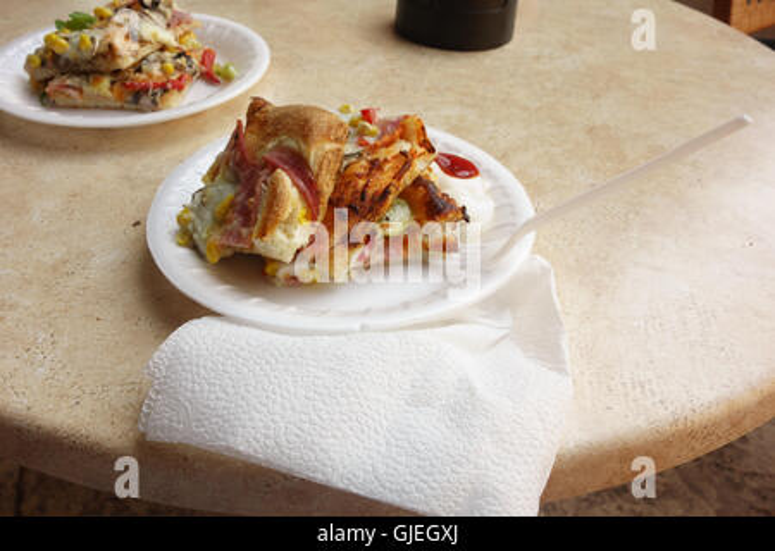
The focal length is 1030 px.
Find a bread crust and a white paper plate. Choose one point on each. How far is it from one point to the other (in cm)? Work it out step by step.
Bread crust: pixel (300, 136), depth ≈ 60.6 cm
White paper plate: pixel (329, 298), depth ≈ 60.2 cm
Offset across the image ≈ 9.7 cm
Depth offset = 60.6 − 60.2 = 0.4 cm
Total distance = √(offset across the image² + depth offset²) = √(9.7² + 0.4²) = 9.7 cm
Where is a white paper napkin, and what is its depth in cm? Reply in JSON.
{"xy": [381, 402], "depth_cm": 51.7}
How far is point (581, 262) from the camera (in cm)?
66.8
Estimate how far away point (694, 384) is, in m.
0.57
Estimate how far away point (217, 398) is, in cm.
51.9
